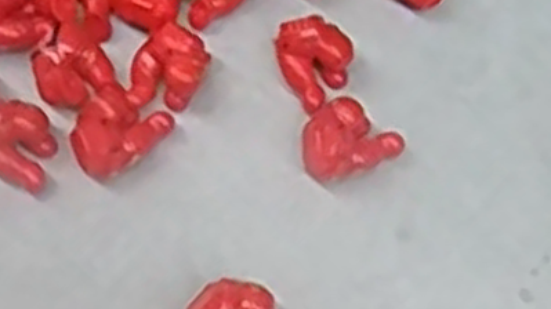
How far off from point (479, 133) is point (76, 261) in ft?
0.342

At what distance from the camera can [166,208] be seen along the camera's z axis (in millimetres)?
254

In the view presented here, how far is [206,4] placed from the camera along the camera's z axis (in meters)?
0.268

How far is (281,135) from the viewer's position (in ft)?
0.856

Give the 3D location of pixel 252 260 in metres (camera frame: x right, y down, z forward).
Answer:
(-0.006, 0.025, 0.249)

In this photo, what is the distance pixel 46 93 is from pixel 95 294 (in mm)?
52

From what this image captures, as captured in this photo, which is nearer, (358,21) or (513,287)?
(513,287)

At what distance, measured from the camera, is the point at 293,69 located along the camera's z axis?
10.14 inches

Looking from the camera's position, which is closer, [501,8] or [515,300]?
[515,300]

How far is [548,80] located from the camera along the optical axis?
0.261 meters

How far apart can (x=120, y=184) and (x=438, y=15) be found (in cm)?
9.3

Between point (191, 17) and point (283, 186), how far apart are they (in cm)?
5.1

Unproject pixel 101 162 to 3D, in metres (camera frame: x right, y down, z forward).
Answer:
(-0.042, 0.002, 0.251)

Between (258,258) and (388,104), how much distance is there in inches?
2.06

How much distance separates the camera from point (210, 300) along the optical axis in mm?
234

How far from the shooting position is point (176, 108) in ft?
0.864

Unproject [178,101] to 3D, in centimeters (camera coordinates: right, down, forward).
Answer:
(-2.4, -1.3, 26.3)

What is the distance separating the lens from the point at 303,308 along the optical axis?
9.65 inches

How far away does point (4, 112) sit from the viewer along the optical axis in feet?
0.827
